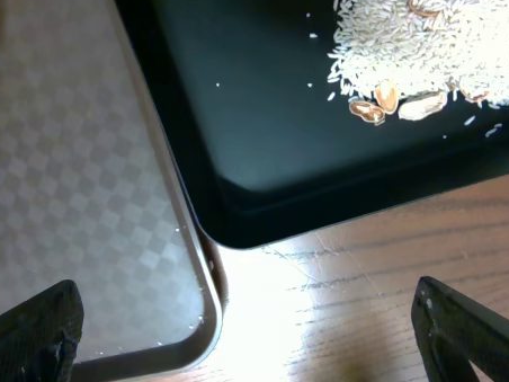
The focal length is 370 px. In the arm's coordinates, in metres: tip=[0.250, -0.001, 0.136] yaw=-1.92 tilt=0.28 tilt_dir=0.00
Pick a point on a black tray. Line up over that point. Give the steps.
Black tray: at (292, 168)
Going straight down, the gripper lands at: (263, 194)
Error right in the picture ≈ 0.018 m
Error up in the picture ≈ 0.017 m
Picture right, in the arm's axes = (cos(yaw), sin(yaw)) = (cos(-1.92), sin(-1.92)) = (-0.342, -0.940)
Picture up, in the arm's axes = (-sin(yaw), cos(yaw)) = (0.940, -0.342)
Move = error right * picture right + error up * picture up = 0.018 * (-0.342, -0.940) + 0.017 * (0.940, -0.342) = (0.010, -0.023) m
New position = tip + move = (0.250, -0.001) + (0.010, -0.023) = (0.260, -0.024) m
Length of the move = sqrt(0.010^2 + (-0.023)^2) = 0.025 m
Lined up before moving (within 0.02 m)? 0.025 >= 0.02, so no
